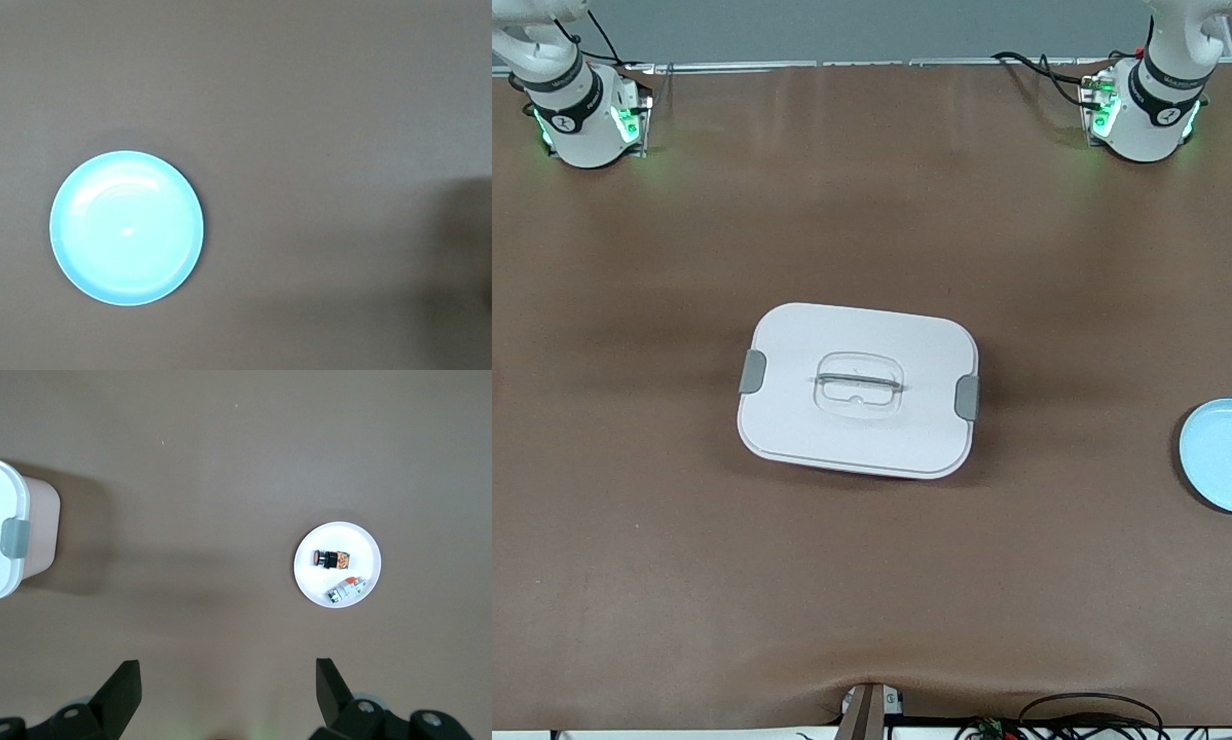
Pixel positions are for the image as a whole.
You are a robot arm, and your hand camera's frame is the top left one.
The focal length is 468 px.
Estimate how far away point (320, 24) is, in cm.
54.8
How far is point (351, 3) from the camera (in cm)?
54.5
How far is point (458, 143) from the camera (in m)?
0.555
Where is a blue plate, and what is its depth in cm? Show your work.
Position in the image: (126, 228)
Edge pixels: (126, 150), (126, 305)
Span in the image = 305 - 150 = 155 px
True span ≈ 18.7 cm
Distance from the camera = focal length × true span / span in the image = 468 × 18.7 / 155 = 56.5 cm
